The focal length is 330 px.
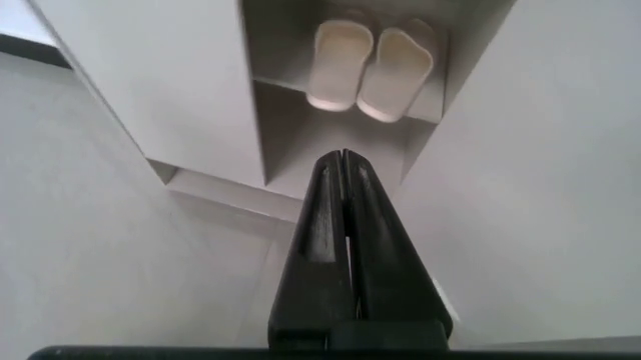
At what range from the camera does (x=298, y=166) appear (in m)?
0.72

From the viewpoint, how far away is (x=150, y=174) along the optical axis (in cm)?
85.6

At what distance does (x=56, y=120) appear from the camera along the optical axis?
897 millimetres

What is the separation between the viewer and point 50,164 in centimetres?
85.7

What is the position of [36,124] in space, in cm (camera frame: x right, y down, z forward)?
(-77.0, -15.0, 89.5)

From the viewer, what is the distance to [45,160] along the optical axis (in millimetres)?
864

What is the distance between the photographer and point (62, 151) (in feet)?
2.88

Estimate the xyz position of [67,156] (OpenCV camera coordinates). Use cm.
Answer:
(-66.6, -6.0, 87.0)

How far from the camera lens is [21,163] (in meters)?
0.86

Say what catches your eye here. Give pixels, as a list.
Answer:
- open door (542,180)

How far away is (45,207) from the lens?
2.621 feet
